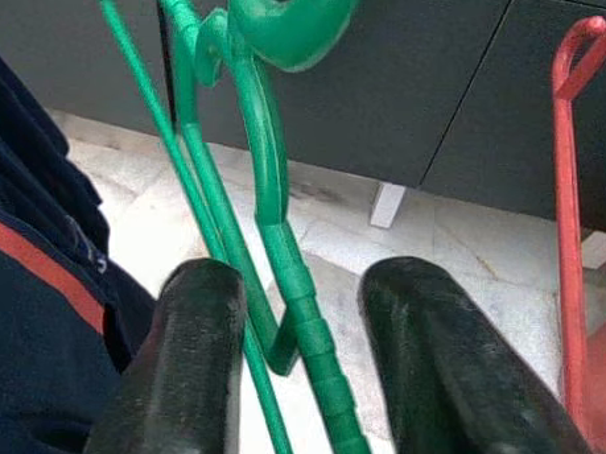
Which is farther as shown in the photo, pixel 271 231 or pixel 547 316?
pixel 547 316

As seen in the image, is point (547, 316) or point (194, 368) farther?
point (547, 316)

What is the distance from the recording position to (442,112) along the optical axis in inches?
26.54

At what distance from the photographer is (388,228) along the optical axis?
3.261 feet

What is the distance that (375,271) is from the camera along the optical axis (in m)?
0.094

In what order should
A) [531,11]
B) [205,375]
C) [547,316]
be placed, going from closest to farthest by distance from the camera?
[205,375], [531,11], [547,316]

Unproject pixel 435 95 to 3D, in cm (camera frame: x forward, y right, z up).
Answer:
(65.6, 15.7, 15.6)

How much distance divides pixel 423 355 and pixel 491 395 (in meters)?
0.011

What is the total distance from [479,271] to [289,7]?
949 millimetres

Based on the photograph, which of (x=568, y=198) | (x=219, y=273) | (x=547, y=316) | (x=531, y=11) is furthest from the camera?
(x=547, y=316)

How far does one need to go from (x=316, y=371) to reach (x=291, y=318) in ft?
0.037

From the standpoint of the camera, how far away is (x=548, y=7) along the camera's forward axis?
1.756 ft

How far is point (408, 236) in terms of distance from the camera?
0.989 m

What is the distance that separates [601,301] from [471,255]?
0.233 m

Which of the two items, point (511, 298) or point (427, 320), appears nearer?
point (427, 320)

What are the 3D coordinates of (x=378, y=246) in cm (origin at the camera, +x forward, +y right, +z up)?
(97.4, 13.5, -3.5)

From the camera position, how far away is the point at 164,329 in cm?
6.9

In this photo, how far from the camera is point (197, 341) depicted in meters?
0.066

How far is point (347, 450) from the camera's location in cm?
8.7

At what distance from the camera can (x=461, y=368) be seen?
0.211ft

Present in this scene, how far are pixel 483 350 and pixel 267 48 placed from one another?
0.056 meters

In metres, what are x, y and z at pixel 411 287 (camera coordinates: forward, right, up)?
(0.083, 0.017, -0.009)

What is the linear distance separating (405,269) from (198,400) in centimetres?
4.4
